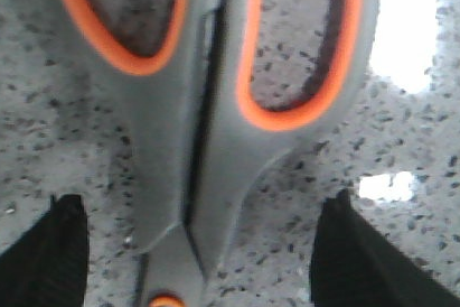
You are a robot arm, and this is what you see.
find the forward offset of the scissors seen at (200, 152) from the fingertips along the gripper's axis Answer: 0.8 in
